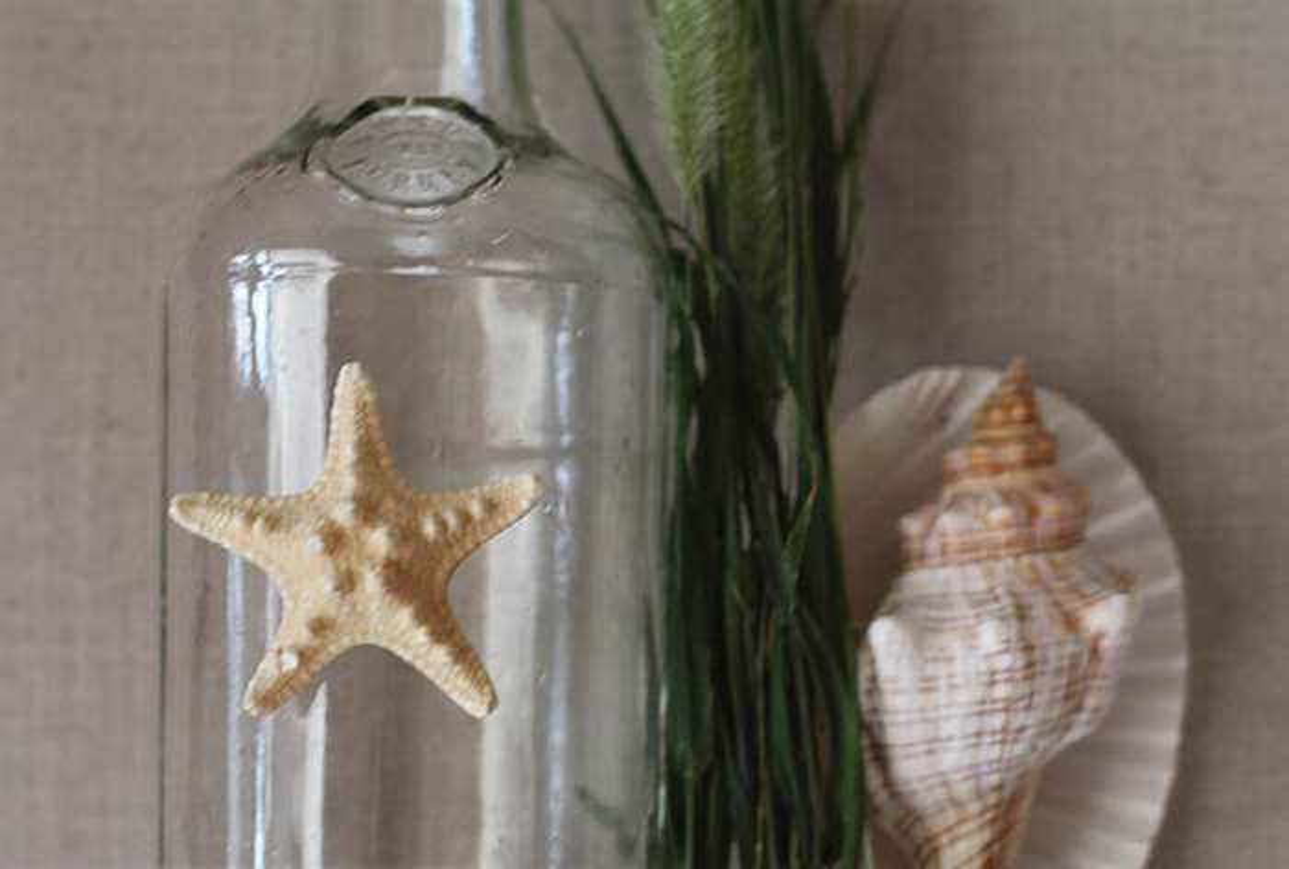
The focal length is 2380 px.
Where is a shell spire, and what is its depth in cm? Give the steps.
Pixel: (1000, 488)
Endpoints: (954, 562), (1041, 409)
Apparent size = sqrt((1041 - 954)**2 + (562 - 409)**2) = 176 px
True size ~ 2.9 cm
Distance from the camera = focal length * true size / apparent size = 2380 * 2.9 / 176 = 39.2 cm
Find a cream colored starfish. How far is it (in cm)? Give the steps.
Pixel: (361, 556)
Endpoints: (177, 498), (494, 689)
Apparent size = sqrt((494 - 177)**2 + (689 - 498)**2) = 370 px
True size ~ 5.7 cm
Distance from the camera = focal length * true size / apparent size = 2380 * 5.7 / 370 = 36.7 cm
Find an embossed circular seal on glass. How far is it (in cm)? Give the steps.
Pixel: (413, 153)
Endpoints: (321, 155), (501, 155)
Apparent size = 501 - 321 = 180 px
True size ~ 3.0 cm
Distance from the camera = focal length * true size / apparent size = 2380 * 3.0 / 180 = 39.7 cm
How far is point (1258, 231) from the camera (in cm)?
44.0
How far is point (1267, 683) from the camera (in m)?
0.437
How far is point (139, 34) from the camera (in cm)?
43.6
